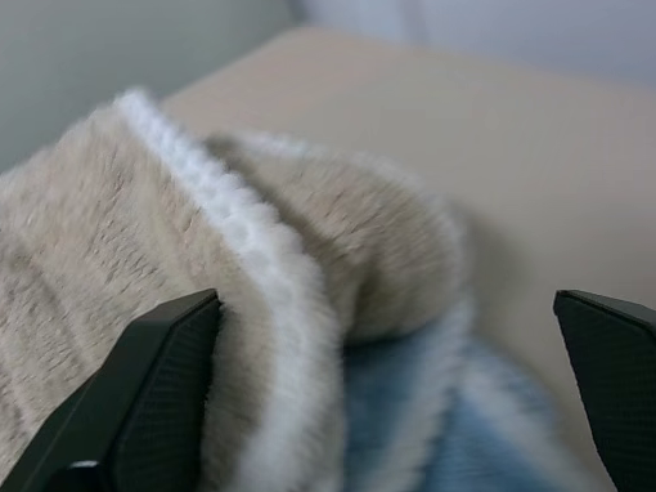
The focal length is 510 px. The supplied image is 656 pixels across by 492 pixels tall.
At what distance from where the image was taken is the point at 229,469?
0.080m

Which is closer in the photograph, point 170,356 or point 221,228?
point 170,356

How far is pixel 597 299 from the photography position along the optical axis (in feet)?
0.301

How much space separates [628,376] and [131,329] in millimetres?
77

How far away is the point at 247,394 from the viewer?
0.275 ft

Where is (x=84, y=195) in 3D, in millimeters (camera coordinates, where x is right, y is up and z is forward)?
(-60, 13, 126)

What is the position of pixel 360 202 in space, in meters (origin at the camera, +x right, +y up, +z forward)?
(0.007, 0.009, 0.106)

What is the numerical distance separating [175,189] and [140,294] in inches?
0.93

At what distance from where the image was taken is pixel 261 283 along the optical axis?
3.60 inches

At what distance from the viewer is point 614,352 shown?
0.082m

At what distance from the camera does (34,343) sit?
0.108m

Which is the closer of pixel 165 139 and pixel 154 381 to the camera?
pixel 154 381

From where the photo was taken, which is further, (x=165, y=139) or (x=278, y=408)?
(x=165, y=139)

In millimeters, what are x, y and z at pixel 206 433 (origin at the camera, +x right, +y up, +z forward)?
(-19, -30, 80)

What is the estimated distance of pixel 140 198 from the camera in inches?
4.62

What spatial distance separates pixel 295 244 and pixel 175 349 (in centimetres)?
3.3

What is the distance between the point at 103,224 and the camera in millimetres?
119

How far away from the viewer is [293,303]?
88mm

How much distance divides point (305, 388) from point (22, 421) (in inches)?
2.24

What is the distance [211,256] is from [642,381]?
0.253 feet

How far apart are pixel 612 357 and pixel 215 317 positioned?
0.067 m
